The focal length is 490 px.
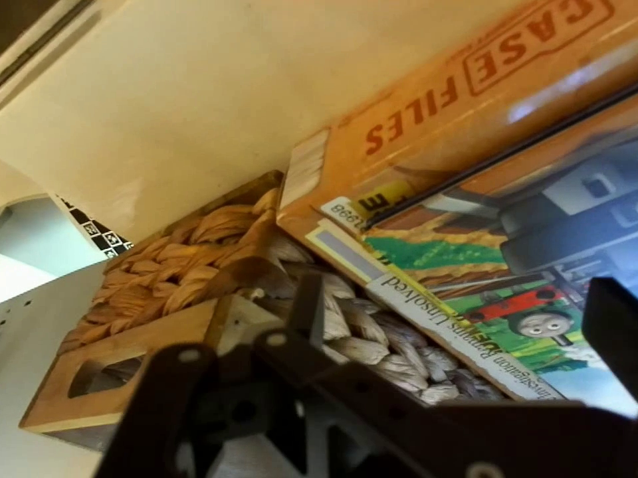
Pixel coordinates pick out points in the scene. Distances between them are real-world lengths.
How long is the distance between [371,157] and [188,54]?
0.314ft

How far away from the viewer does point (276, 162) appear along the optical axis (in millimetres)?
257

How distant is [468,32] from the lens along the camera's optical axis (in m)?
0.189

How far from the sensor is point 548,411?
0.298 feet

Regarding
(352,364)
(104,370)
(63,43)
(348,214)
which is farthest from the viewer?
(104,370)

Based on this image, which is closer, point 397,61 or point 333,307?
point 397,61

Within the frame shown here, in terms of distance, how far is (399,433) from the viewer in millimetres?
78

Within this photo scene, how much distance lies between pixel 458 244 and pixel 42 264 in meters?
0.748

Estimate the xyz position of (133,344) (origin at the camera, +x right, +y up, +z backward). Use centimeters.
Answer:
(-8.9, -5.1, -24.4)

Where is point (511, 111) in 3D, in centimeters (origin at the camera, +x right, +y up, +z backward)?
(6.3, 4.2, -15.5)

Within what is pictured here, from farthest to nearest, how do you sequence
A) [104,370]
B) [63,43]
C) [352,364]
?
[104,370]
[63,43]
[352,364]

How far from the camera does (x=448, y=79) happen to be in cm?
17.8

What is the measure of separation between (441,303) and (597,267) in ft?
0.242

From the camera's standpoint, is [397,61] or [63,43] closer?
[397,61]

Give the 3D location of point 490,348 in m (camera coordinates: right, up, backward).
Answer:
(0.096, -0.062, -0.265)

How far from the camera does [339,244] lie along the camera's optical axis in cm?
22.0

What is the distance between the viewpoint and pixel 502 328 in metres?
0.246

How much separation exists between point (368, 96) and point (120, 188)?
0.518 ft

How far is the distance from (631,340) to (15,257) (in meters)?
0.834

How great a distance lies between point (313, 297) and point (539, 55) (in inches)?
4.09

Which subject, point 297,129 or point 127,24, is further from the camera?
point 297,129

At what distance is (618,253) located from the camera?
189 mm

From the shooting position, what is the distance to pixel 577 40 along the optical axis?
0.459 ft
